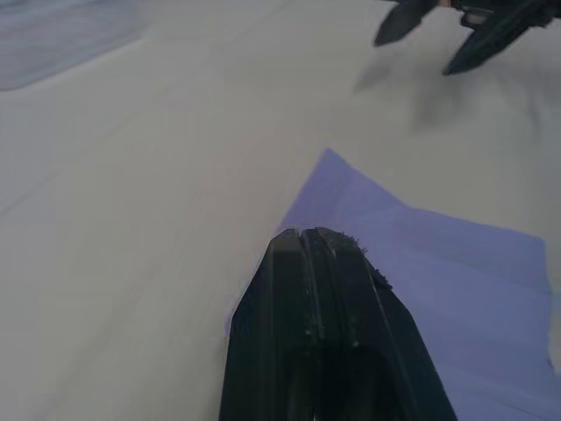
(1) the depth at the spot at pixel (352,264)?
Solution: 6.8 centimeters from the camera.
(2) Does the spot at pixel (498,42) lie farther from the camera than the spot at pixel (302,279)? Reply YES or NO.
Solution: YES
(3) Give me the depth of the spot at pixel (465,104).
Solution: It's 29.2 centimeters away.
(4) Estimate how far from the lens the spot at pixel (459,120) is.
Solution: Its depth is about 27.7 centimeters.
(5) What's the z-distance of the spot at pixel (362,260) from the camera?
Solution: Its depth is about 7.0 centimeters.
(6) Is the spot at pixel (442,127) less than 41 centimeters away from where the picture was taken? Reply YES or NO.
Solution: YES
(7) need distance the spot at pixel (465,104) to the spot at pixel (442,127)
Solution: roughly 4.4 centimeters
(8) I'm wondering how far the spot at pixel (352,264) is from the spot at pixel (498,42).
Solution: 21.8 centimeters
